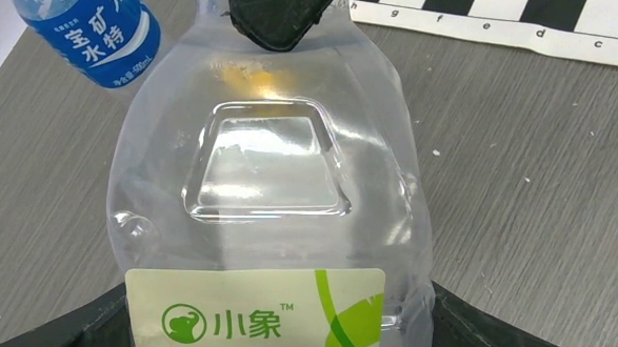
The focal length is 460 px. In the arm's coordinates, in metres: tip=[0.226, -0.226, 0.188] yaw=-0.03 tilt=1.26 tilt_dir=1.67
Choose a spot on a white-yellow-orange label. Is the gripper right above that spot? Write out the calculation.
White-yellow-orange label: at (257, 340)
Going straight down, the gripper lands at: (279, 280)
Error right in the picture ≈ 0.016 m (measured parallel to the ground, though from here the point appears left of the landing spot)
Error up in the picture ≈ -0.026 m
Picture right, in the arm's axes = (cos(yaw), sin(yaw)) = (cos(-0.03), sin(-0.03)) = (1.000, -0.030)
Picture up, in the arm's axes = (-sin(yaw), cos(yaw)) = (0.030, 1.000)
Move = error right * picture right + error up * picture up = 0.016 * (1.000, -0.030) + (-0.026) * (0.030, 1.000) = (0.015, -0.026) m
Target = tip + move = (0.226, -0.226) + (0.015, -0.026) = (0.241, -0.252) m
Distance to move = sqrt(0.015^2 + (-0.026)^2) = 0.030 m
Lined up (within 0.02 m)? 0.030 >= 0.02, so no
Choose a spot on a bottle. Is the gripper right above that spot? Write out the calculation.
Bottle: at (268, 229)
Going straight down, the gripper lands at: (279, 280)
Error right in the picture ≈ 0.021 m (measured parallel to the ground, though from here the point appears left of the landing spot)
Error up in the picture ≈ -0.005 m (measured parallel to the ground, though from here the point appears above the landing spot)
Picture right, in the arm's axes = (cos(yaw), sin(yaw)) = (cos(-0.03), sin(-0.03)) = (1.000, -0.030)
Picture up, in the arm's axes = (-sin(yaw), cos(yaw)) = (0.030, 1.000)
Move = error right * picture right + error up * picture up = 0.021 * (1.000, -0.030) + (-0.005) * (0.030, 1.000) = (0.021, -0.006) m
Target = tip + move = (0.226, -0.226) + (0.021, -0.006) = (0.247, -0.232) m
Distance to move = sqrt(0.021^2 + (-0.006)^2) = 0.022 m
Lined up (within 0.02 m)? 0.022 >= 0.02, so no
